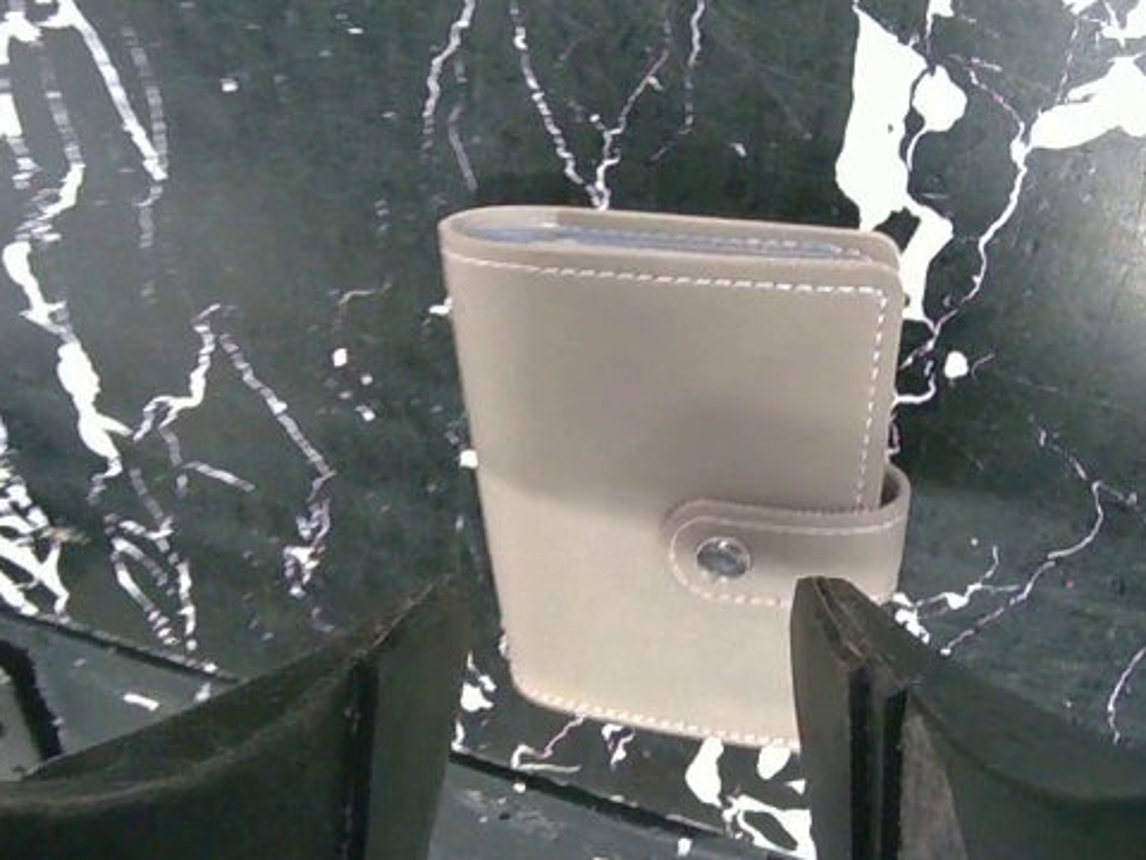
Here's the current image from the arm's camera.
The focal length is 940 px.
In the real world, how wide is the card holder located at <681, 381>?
7.8 centimeters
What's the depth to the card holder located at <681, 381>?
15.2 centimeters
